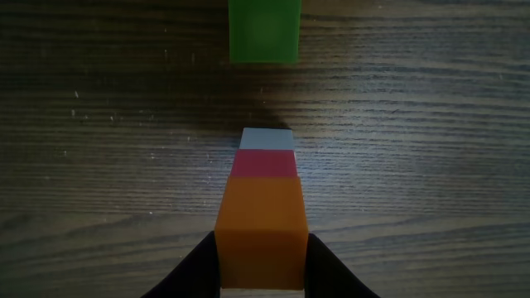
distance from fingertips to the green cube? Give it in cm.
8.3 cm
